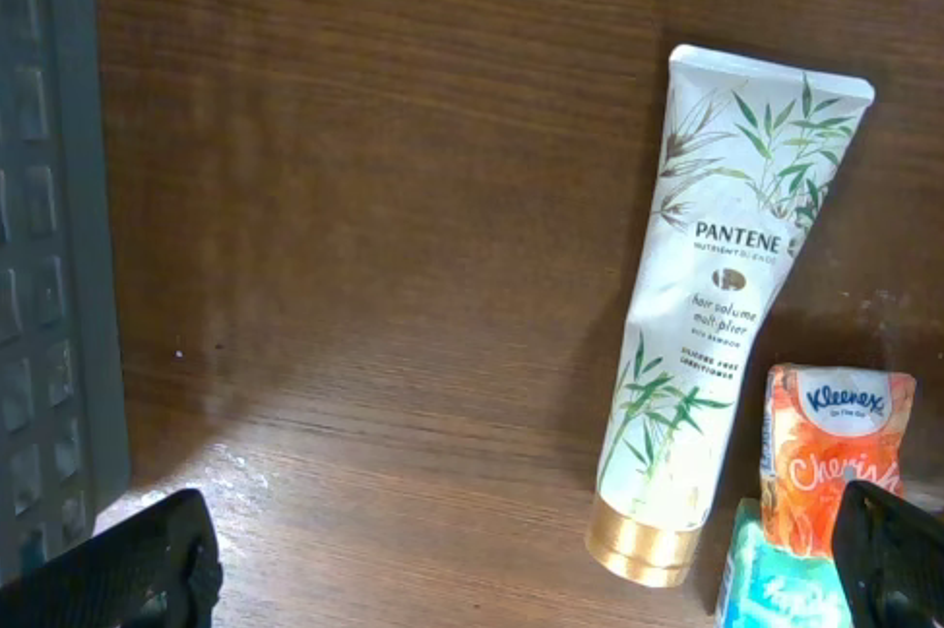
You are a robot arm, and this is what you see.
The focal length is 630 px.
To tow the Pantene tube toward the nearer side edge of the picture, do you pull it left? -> no
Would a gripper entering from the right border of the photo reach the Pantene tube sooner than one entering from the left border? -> yes
